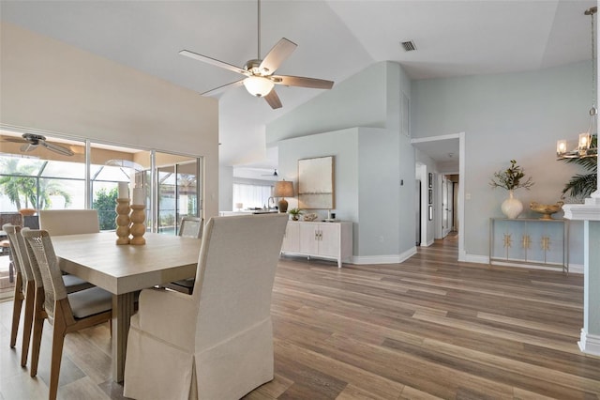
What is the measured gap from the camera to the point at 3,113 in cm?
302

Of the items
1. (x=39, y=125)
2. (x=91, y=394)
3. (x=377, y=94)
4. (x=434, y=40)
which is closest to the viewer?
(x=91, y=394)

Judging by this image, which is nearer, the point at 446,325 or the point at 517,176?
the point at 446,325

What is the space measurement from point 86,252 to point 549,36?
18.4 feet

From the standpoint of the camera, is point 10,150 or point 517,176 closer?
point 10,150

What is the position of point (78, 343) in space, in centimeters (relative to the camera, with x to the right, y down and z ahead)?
(-166, 107, 211)

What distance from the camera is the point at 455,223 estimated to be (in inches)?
422

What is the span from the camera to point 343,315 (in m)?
2.64

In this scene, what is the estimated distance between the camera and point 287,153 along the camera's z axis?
19.3ft

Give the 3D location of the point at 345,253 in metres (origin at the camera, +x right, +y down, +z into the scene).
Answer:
(0.76, 0.88, 4.71)

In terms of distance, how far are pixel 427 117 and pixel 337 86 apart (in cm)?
185

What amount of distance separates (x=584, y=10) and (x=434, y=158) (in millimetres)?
4362

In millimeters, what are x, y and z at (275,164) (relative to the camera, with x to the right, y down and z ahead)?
(-895, -1266, 10172)

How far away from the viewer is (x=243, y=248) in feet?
4.41

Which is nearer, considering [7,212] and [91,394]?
[91,394]

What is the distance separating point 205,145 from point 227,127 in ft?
5.62

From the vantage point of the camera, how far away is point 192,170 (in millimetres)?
5250

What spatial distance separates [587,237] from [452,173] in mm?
6748

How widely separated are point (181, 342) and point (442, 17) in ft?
14.4

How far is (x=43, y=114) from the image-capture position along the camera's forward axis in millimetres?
3293

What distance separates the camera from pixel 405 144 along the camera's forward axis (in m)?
5.29

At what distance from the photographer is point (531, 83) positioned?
15.2 ft

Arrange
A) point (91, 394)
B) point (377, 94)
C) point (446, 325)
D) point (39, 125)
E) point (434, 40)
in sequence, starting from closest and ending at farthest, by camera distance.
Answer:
1. point (91, 394)
2. point (446, 325)
3. point (39, 125)
4. point (434, 40)
5. point (377, 94)
